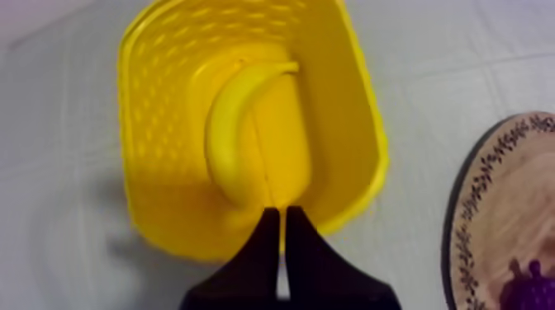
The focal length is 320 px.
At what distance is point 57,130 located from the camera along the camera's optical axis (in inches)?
13.28

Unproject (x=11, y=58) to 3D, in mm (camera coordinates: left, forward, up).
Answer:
(433, 366, 161)

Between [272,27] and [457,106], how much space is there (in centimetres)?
22.6

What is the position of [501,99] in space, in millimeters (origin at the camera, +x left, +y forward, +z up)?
(-280, 322, 73)

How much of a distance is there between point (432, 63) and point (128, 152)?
0.335m

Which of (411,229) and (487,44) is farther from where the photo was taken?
(487,44)

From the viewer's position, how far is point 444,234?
30.0 centimetres

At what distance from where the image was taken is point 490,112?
320 millimetres

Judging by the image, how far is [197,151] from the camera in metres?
0.311

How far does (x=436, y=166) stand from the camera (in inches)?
12.36

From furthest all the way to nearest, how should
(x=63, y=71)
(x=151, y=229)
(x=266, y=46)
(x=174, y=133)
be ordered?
(x=63, y=71) > (x=266, y=46) > (x=174, y=133) > (x=151, y=229)

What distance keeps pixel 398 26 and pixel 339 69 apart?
0.562ft

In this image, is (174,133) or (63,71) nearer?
(174,133)

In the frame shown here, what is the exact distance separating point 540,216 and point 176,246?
405 millimetres

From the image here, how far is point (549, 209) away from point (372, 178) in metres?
0.299

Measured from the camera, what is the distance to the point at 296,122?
1.038ft

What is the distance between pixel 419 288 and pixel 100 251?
1.146 ft

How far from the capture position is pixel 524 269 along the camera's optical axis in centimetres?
28.1

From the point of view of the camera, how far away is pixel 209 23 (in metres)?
0.276

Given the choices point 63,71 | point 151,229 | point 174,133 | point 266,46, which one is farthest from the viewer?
point 63,71

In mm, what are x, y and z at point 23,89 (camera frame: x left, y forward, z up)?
(375, 353, 101)

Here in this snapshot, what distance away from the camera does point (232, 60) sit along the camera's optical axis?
0.328 metres

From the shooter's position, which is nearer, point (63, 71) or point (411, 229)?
point (411, 229)
